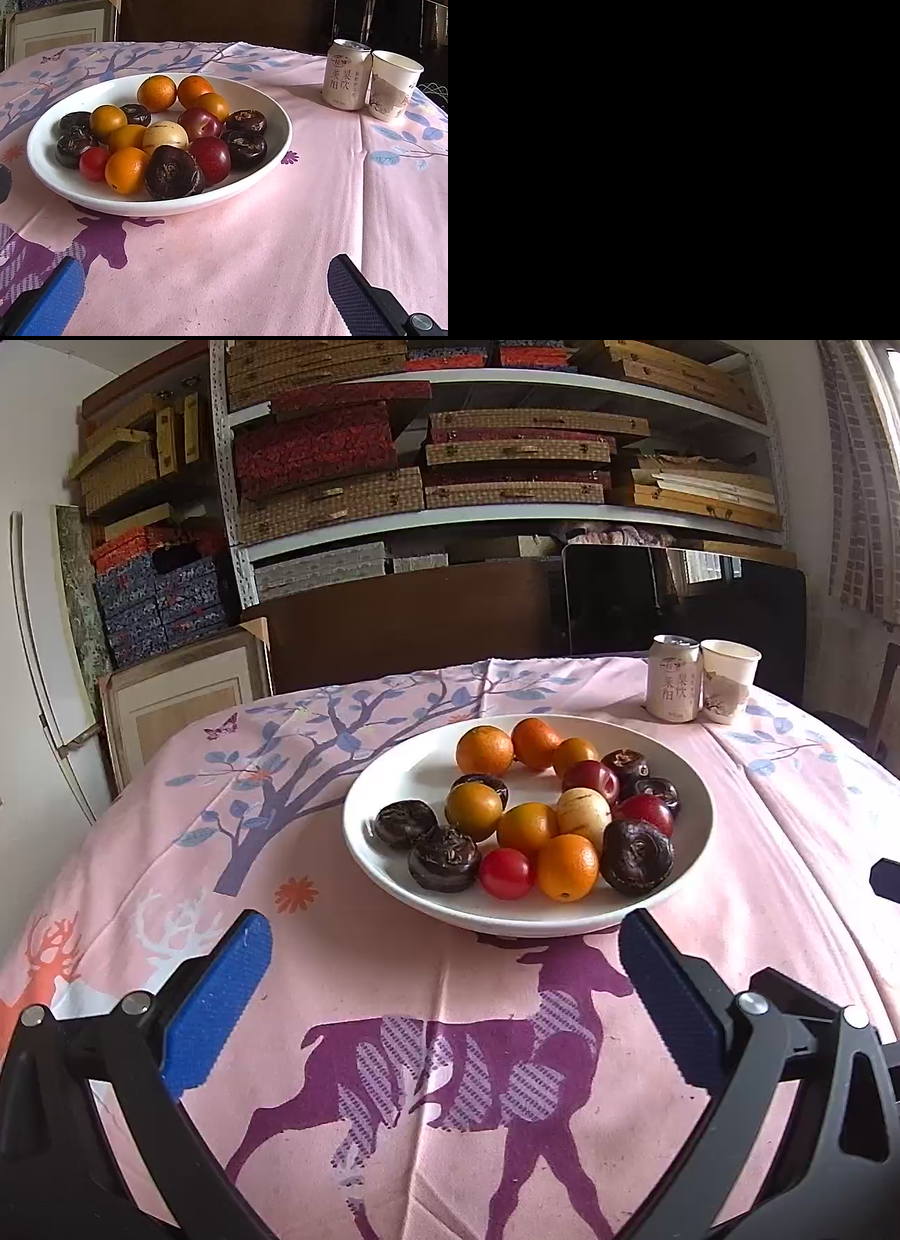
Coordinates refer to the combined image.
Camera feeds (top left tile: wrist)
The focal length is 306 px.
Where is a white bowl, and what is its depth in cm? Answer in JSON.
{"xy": [275, 118], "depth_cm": 30.5}
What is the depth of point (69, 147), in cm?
25.0
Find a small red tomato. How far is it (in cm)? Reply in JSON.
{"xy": [92, 163], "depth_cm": 23.5}
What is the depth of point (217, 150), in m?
0.231
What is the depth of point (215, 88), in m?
0.373
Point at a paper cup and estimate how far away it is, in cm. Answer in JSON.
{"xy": [394, 85], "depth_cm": 32.3}
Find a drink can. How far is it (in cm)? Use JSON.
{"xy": [348, 74], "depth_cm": 35.5}
